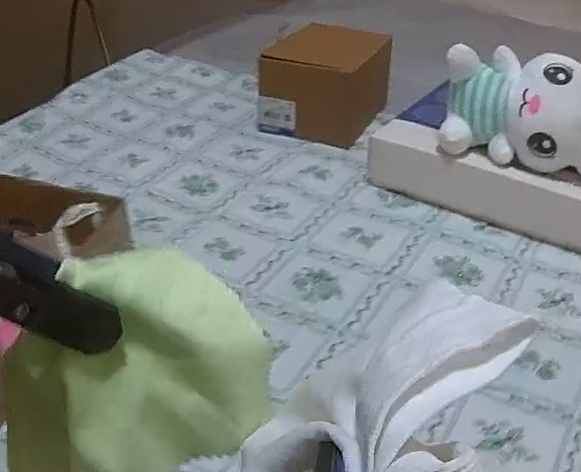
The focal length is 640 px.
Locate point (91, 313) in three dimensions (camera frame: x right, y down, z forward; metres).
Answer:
(-0.064, 0.024, 0.204)

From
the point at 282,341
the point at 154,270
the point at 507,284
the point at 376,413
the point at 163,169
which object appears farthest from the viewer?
the point at 163,169

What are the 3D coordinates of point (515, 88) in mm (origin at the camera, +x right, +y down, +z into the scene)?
(221, -152, 618)

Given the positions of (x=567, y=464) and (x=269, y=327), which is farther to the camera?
(x=269, y=327)

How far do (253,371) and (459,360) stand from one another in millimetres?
113

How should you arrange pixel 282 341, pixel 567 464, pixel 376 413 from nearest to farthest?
pixel 376 413 < pixel 567 464 < pixel 282 341

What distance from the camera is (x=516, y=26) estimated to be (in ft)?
4.171

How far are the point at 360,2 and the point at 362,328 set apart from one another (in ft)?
3.377

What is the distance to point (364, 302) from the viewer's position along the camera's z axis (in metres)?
0.558

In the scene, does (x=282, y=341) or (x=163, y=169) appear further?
(x=163, y=169)

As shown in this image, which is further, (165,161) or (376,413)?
(165,161)

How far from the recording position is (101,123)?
84.9 centimetres

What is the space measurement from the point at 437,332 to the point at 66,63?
2.030 metres

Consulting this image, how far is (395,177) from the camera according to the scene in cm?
69.9

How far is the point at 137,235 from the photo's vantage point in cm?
64.0

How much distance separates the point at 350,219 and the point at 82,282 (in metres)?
0.474

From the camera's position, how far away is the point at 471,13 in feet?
4.344

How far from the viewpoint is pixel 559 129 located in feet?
1.951

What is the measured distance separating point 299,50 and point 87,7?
4.273 ft

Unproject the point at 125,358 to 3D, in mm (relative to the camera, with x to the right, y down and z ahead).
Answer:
(-58, 41, 221)

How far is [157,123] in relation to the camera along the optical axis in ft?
2.778

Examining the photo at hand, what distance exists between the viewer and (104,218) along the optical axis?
1.804ft

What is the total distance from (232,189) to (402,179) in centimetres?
18.4
